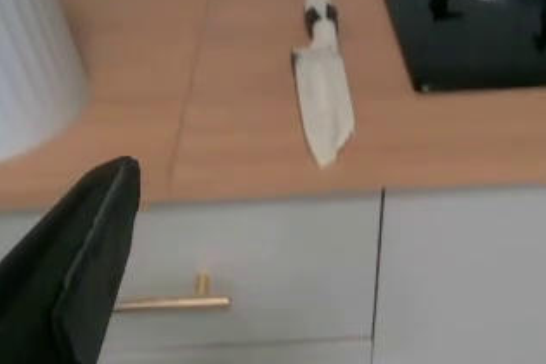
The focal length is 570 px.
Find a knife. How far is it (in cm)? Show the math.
Location: (319, 63)
Opposite edges: (297, 81), (344, 73)
Apparent size = √((344 - 297)² + (81 - 73)²) = 48 px
Physical size ≈ 4.0 cm
Depth = focal length × physical size / apparent size = 570 × 4.0 / 48 = 47.5 cm
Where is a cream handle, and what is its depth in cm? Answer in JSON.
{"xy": [203, 302], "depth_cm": 48.0}
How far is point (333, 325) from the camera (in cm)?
54.4
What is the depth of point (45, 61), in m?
0.412
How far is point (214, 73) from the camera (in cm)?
49.0
